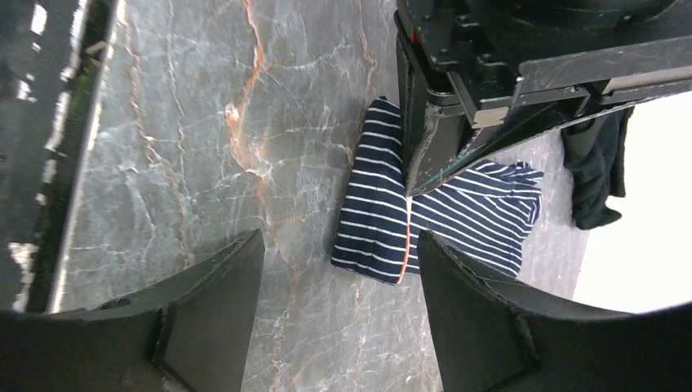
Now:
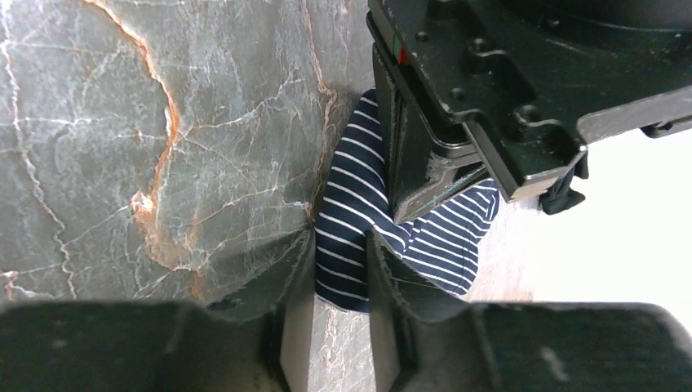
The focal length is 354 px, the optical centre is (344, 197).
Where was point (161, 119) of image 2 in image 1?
[251, 54]
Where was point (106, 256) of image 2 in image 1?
[205, 145]
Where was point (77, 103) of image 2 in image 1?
[203, 31]
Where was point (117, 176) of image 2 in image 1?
[219, 88]
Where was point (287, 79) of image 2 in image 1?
[340, 43]
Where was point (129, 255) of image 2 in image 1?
[219, 149]
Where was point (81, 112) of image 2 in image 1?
[204, 38]
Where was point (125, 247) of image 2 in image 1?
[217, 142]
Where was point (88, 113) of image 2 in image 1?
[208, 40]
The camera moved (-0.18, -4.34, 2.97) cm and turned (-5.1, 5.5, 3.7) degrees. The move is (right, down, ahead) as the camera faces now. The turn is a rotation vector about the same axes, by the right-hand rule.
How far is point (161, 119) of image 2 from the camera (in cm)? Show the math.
Same point in image 1: (251, 54)
Lens distortion: small
With the camera's turn undone = (251, 54) rotated by (5.1, -5.5, -3.7) degrees = (198, 18)
Disparity in y = 18 − 119 = -101 px
Pixels from centre = 18 − 197 = -179 px
Depth = (focal length × move down − pixels from centre × move ahead) ÷ disparity = (354 × (-4.34) − (-179) × 2.97) ÷ (-101) = (-1536.36 − (-531.63)) ÷ (-101) = -1004.73 ÷ (-101) = 9.9 cm
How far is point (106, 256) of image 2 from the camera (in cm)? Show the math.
Same point in image 1: (205, 145)
Lens distortion: small
With the camera's turn undone = (205, 145) rotated by (5.1, -5.5, -3.7) degrees = (157, 120)
Disparity in y = 120 − 256 = -136 px
Pixels from centre = 120 − 197 = -77 px
Depth = (focal length × move down − pixels from centre × move ahead) ÷ disparity = (354 × (-4.34) − (-77) × 2.97) ÷ (-136) = (-1536.36 − (-228.69)) ÷ (-136) = -1307.67 ÷ (-136) = 9.6 cm
